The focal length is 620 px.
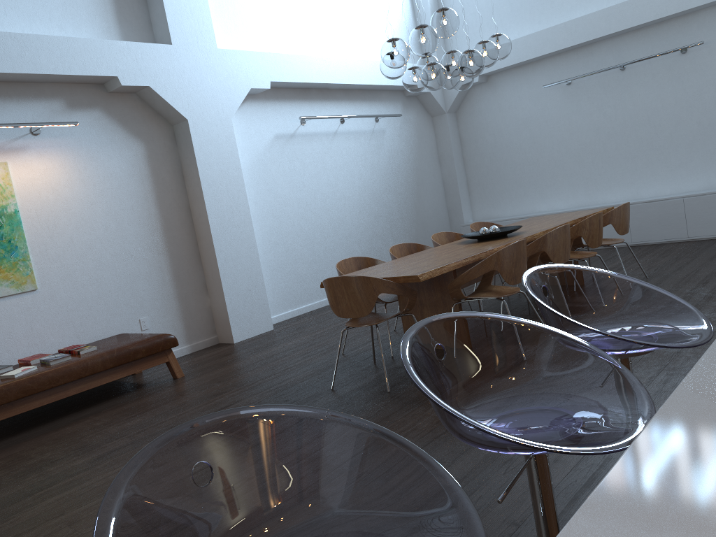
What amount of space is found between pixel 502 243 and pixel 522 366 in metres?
3.91

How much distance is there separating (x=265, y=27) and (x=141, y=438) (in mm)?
5794

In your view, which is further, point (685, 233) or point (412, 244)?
point (685, 233)

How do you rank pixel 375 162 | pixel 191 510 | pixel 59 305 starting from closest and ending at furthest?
pixel 191 510 < pixel 59 305 < pixel 375 162

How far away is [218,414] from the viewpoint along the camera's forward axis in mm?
1029

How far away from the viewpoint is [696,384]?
1.18m

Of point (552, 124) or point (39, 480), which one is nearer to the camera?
point (39, 480)

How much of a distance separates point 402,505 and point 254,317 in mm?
6439

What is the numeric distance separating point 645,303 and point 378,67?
317 inches

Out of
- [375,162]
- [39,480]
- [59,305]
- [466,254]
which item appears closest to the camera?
[39,480]

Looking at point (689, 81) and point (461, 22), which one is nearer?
point (689, 81)

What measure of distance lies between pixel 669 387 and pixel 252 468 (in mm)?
3086

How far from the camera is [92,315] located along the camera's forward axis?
6.18 m

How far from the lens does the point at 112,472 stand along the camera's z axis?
12.2 ft

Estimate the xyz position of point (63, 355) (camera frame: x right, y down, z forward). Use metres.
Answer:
(-2.52, 0.74, 5.30)

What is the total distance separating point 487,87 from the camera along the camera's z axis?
1035 centimetres

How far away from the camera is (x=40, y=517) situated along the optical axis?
324 centimetres

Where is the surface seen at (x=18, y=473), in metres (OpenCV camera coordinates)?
(-2.19, 1.32, 3.99)

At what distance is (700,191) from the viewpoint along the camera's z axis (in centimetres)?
848

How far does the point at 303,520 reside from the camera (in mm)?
1028

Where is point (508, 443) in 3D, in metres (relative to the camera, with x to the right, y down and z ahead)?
(0.27, 0.31, 1.11)

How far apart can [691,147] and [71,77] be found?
7.80 metres

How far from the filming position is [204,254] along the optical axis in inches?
279
